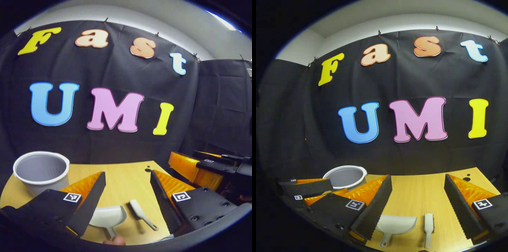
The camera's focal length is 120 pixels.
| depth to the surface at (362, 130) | 639 mm |
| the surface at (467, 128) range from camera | 462 mm |
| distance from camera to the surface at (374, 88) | 561 mm |
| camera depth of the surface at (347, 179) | 453 mm |
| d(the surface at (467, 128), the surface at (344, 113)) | 706 mm |
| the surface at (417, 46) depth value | 433 mm |
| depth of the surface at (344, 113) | 644 mm |
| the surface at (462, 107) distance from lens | 447 mm |
